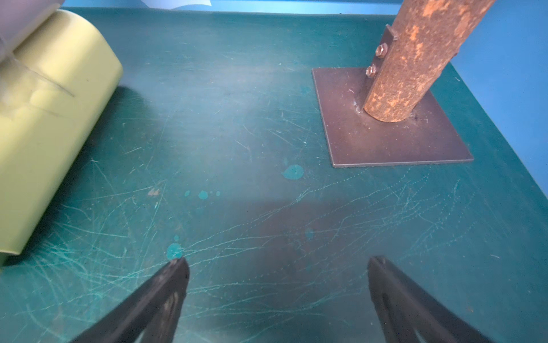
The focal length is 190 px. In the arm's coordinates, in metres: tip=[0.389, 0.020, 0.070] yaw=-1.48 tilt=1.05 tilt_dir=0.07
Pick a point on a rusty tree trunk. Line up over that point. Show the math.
Rusty tree trunk: at (414, 59)
Where the gripper would land: (277, 287)
Offset right in the picture ~ 0.123 m
Offset up in the picture ~ 0.162 m
Picture right, in the arm's axes = (cos(yaw), sin(yaw)) = (cos(-1.48), sin(-1.48)) = (0.091, -0.996)
Picture up, in the arm's axes = (-sin(yaw), cos(yaw)) = (0.996, 0.091)
Move = offset right * picture right + offset up * picture up = 0.123 * (0.091, -0.996) + 0.162 * (0.996, 0.091) = (0.173, -0.108) m
New position = tip + move = (0.389, 0.020) + (0.173, -0.108) = (0.562, -0.088) m
Distance to move = sqrt(0.173**2 + (-0.108)**2) = 0.204 m
Lined up before the move (within 0.02 m)? 0.204 >= 0.02, so no
